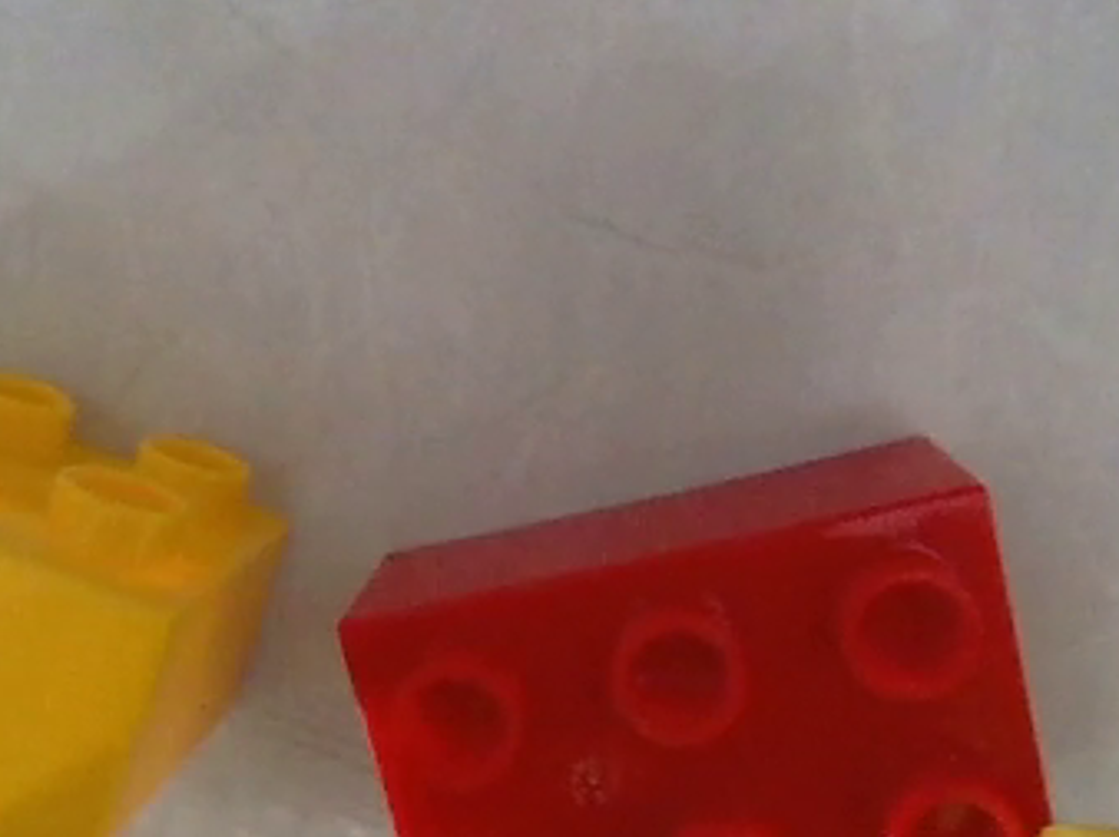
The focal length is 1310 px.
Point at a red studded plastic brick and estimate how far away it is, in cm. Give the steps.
Position in the image: (720, 719)
Endpoints: (389, 797), (1016, 658)
Apparent size = √((1016 − 389)² + (797 − 658)²) = 642 px
Real size ≈ 4.7 cm
Distance = focal length × real size / apparent size = 1310 × 4.7 / 642 = 9.6 cm
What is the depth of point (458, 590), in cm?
9.7
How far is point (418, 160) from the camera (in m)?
0.11
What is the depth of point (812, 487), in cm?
10.2
